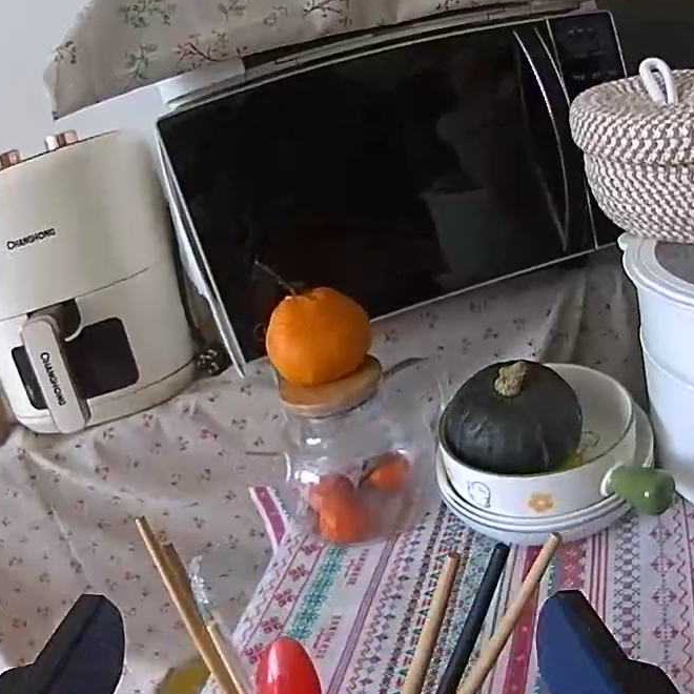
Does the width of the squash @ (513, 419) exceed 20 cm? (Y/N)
N
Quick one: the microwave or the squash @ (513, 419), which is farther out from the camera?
the microwave
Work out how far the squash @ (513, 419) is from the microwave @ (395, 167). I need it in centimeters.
25.6 cm
